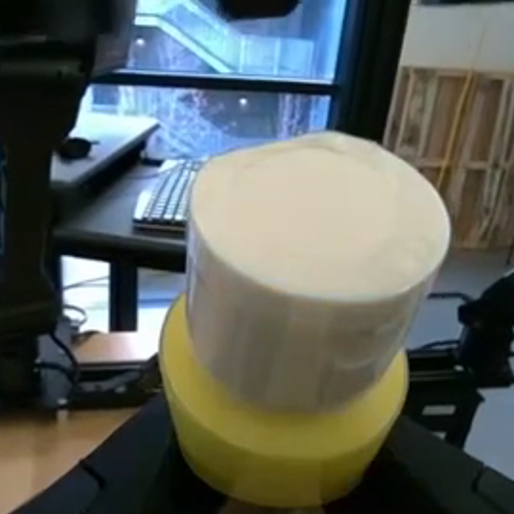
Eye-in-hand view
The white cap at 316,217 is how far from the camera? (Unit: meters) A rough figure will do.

about 0.06 m

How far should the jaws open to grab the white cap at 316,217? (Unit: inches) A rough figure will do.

about 1 in

